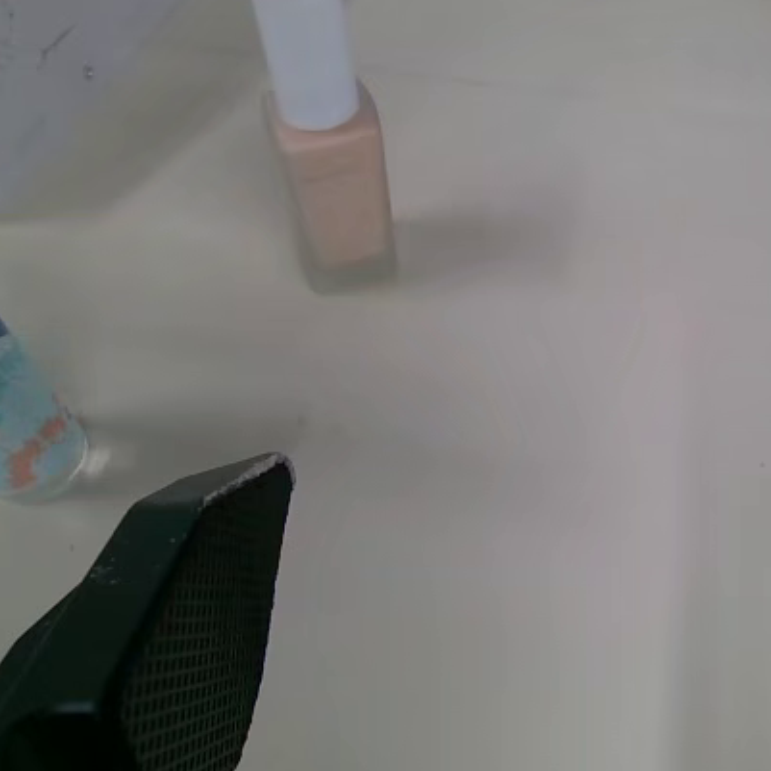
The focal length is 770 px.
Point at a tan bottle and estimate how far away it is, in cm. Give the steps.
Location: (322, 116)
Edge pixels: (269, 127), (372, 102)
Size in pixels = sqrt((372 - 269)**2 + (127 - 102)**2) = 106 px
Actual size ~ 3.1 cm
Distance from the camera = focal length * actual size / size in pixels = 770 * 3.1 / 106 = 22.5 cm
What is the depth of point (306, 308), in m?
0.263
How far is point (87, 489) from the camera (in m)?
0.226
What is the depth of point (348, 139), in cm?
22.7
